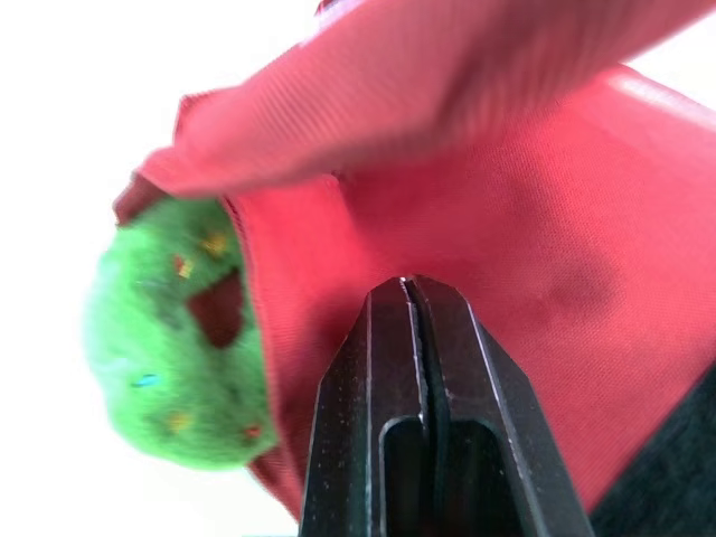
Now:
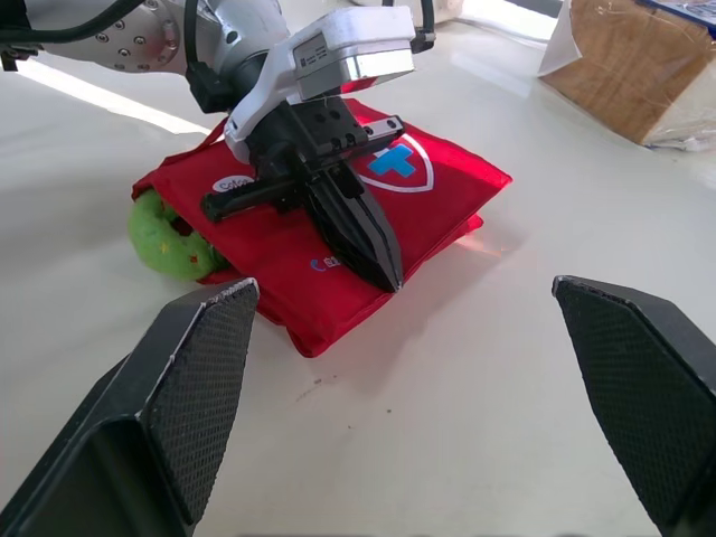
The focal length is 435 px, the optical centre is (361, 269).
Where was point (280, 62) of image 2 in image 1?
out of view
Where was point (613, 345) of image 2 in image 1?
on the gripper
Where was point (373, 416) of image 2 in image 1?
out of view
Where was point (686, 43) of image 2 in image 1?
out of view
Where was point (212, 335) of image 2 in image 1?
on the gripper
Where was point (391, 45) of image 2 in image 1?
out of view
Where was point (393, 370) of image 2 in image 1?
out of view
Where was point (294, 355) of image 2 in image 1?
out of view
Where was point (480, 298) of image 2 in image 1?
out of view
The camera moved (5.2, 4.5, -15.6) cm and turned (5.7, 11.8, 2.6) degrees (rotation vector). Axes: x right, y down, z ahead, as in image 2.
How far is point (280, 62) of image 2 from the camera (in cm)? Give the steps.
In image 1: out of view, so can't triangulate
Depth by eye ~ 19.0 cm
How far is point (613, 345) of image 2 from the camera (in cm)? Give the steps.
In image 1: it moves with the camera, so can't triangulate
Depth by eye ~ 7.9 cm
